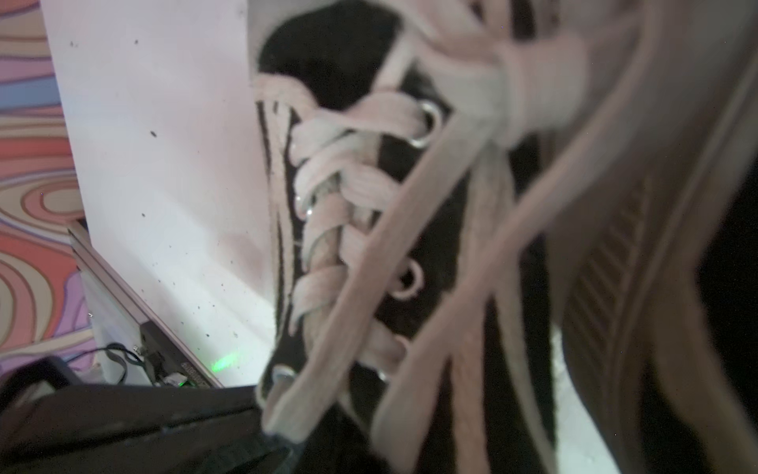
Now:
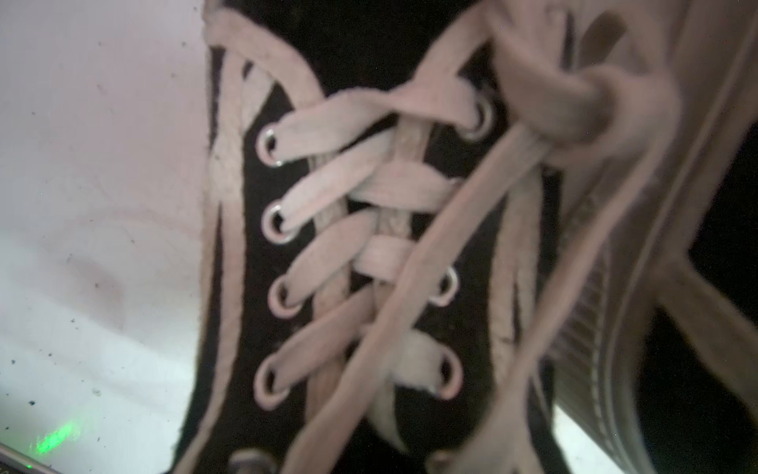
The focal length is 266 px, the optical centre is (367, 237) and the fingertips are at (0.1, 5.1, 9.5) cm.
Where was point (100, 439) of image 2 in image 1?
[239, 368]
